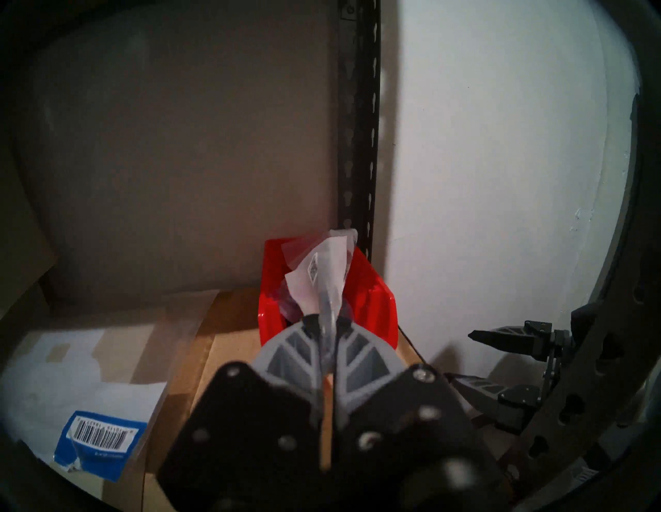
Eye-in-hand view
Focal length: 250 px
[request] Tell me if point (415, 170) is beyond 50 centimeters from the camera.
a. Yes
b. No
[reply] b
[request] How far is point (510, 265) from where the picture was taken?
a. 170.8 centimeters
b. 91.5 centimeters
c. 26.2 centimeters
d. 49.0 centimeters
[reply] d
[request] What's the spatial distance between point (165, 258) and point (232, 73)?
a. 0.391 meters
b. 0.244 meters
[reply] b
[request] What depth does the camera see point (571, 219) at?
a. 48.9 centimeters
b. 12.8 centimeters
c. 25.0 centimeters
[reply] a
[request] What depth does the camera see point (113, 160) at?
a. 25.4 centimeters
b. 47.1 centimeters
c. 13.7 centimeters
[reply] a
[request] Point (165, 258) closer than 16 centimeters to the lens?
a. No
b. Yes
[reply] a
